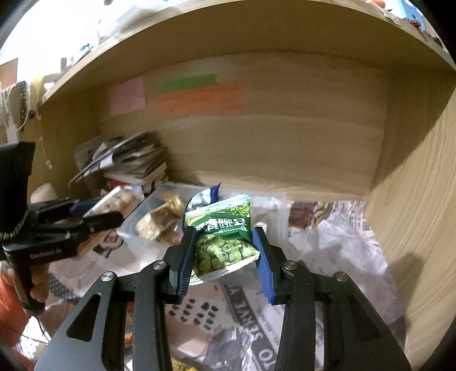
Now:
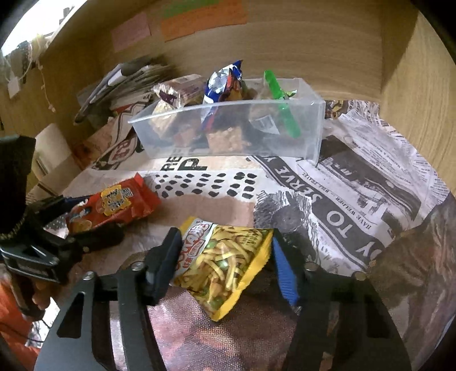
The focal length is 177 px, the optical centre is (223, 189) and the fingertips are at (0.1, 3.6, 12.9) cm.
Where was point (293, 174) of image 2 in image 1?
[248, 309]
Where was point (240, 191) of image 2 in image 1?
[203, 322]
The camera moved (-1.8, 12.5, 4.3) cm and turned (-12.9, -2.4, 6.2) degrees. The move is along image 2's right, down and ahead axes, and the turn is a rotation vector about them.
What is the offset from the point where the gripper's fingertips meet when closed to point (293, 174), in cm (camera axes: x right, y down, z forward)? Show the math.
In image 1: (248, 309)
Lens distortion: too large to triangulate
Estimated depth ≈ 18.1 cm
Right of the camera ≈ 7.6 cm
Down from the camera ≈ -1.7 cm
Offset = (right, down, depth) - fingertips = (7.6, -1.7, 18.1) - (0.1, 3.6, 12.9) = (7.5, -5.3, 5.2) cm
Is that point where the fingertips would close? no
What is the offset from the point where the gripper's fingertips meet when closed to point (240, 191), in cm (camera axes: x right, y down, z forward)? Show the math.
In image 1: (203, 322)
Lens distortion: too large to triangulate
Estimated depth ≈ 17.0 cm
Right of the camera = (x - centre x) * depth / focal length = (240 - 223) * 17.0 / 177 = 1.6 cm
Down from the camera = (y - centre y) * depth / focal length = (191 - 189) * 17.0 / 177 = 0.2 cm
Offset = (right, down, depth) - fingertips = (1.6, 0.2, 17.0) - (0.1, 3.6, 12.9) = (1.5, -3.4, 4.1) cm
Is that point where the fingertips would close? no
